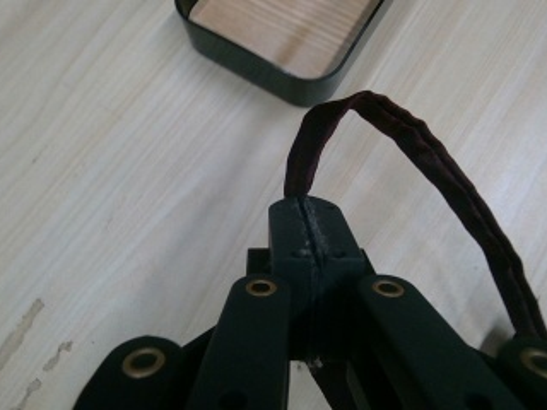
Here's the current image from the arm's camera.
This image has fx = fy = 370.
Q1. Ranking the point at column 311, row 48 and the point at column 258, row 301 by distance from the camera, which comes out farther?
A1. point at column 311, row 48

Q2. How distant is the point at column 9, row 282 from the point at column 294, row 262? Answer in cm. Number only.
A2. 18.3

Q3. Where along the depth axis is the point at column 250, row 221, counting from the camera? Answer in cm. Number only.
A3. 19.8

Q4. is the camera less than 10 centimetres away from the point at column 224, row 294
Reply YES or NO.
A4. NO

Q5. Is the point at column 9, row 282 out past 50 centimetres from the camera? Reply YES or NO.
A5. NO

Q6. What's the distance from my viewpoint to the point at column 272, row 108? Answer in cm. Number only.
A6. 21.2

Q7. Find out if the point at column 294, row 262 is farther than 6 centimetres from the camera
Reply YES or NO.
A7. YES

